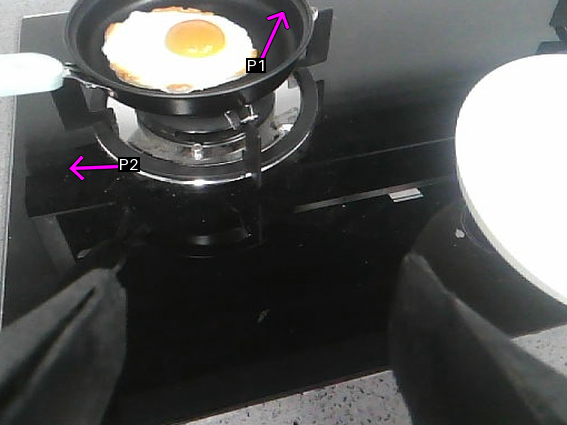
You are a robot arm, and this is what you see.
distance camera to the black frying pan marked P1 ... 39.1 cm
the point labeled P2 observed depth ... 39.0 cm
